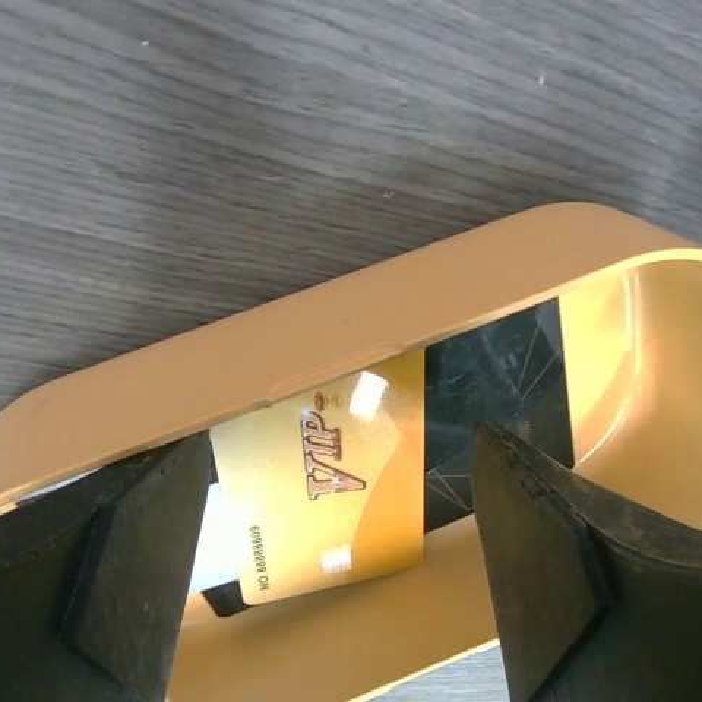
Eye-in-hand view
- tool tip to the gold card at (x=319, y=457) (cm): 1.6
